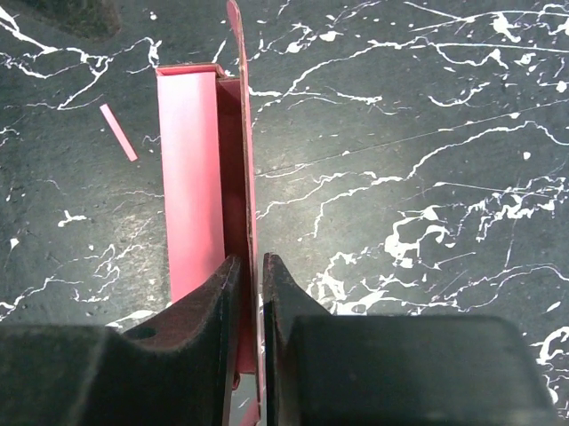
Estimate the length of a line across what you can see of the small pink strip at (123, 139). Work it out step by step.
Physical size ~ 3.6 cm
Endpoints: (103, 105), (135, 160)
Size in the image = sqrt((135 - 103)**2 + (160 - 105)**2) = 64 px
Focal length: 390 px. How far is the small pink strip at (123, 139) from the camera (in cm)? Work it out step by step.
Depth = focal length * physical size / size in the image = 390 * 3.6 / 64 = 21.9 cm
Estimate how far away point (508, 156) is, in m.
0.243
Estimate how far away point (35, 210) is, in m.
0.219
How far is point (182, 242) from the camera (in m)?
0.149
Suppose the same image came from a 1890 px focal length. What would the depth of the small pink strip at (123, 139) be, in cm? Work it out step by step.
Depth = focal length * physical size / size in the image = 1890 * 3.6 / 64 = 106.3 cm
